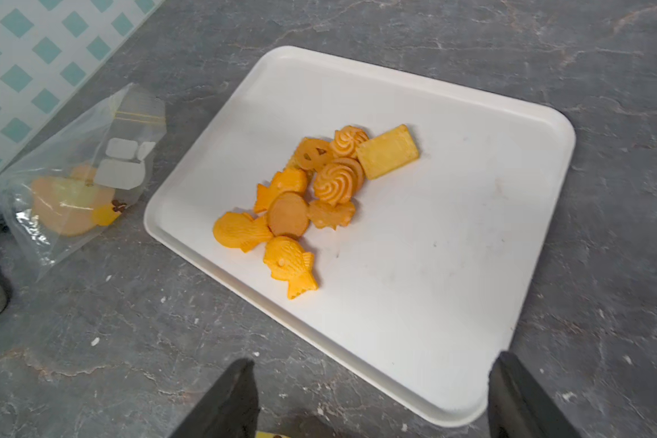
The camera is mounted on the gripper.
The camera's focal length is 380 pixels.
Teleop here, how wide is the tray at column 424, row 275 so I can set the jaws? Roughly 11.0 in
If I'm looking through this camera, how far away is the ziploc bag at column 67, row 190? Roughly 15.3 in
How far away from the viewer does the tray at column 424, row 275 sit? Roughly 12.8 in
